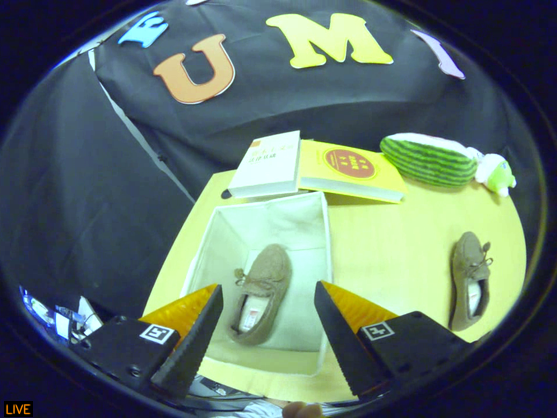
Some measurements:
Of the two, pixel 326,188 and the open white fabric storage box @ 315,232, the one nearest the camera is the open white fabric storage box @ 315,232.
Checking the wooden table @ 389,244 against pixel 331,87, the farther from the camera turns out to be pixel 331,87.
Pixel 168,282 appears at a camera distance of 42 centimetres.
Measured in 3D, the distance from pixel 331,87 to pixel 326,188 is 43 centimetres.
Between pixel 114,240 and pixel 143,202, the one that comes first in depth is pixel 114,240.
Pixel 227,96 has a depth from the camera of 57 centimetres.
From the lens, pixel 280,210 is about 30 centimetres away.
